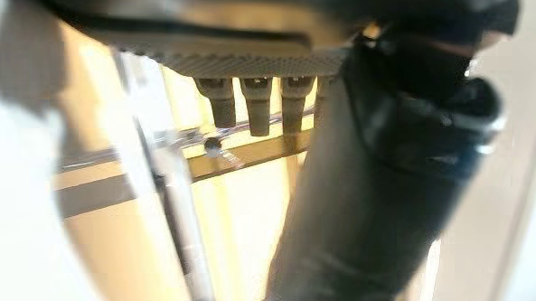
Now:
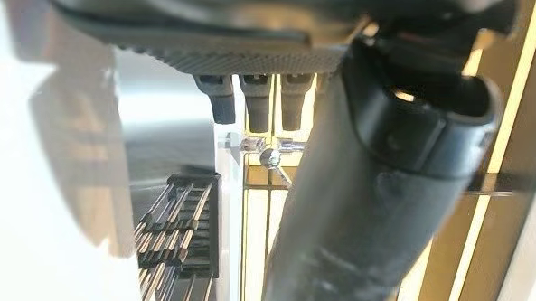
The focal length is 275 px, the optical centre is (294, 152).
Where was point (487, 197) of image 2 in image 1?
hidden
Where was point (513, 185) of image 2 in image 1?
hidden
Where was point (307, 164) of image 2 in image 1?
moved
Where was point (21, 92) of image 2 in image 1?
out of view
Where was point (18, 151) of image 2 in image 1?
out of view
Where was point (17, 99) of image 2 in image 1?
out of view
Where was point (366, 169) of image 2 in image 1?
on the gripper
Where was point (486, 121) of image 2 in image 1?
on the gripper
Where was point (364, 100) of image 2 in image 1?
on the gripper
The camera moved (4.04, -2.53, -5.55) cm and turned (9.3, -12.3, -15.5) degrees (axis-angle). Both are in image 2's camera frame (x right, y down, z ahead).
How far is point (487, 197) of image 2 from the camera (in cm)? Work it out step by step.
Same point in image 1: hidden, so can't triangulate
Estimated depth ≈ 92.0 cm
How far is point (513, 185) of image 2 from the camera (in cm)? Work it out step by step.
Same point in image 1: hidden, so can't triangulate
Estimated depth ≈ 88.1 cm
